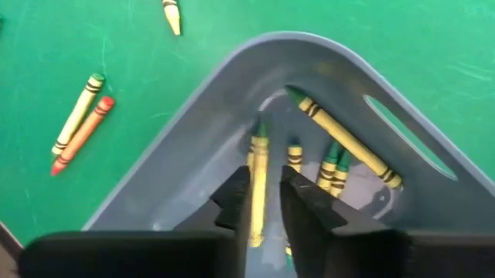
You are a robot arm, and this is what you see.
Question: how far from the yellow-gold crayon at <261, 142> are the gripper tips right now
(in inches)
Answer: 2.0

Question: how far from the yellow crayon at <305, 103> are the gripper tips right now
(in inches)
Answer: 2.6

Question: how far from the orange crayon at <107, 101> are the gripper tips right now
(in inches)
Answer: 5.9

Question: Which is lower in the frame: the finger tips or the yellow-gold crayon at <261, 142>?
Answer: the finger tips

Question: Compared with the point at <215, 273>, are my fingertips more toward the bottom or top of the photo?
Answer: top

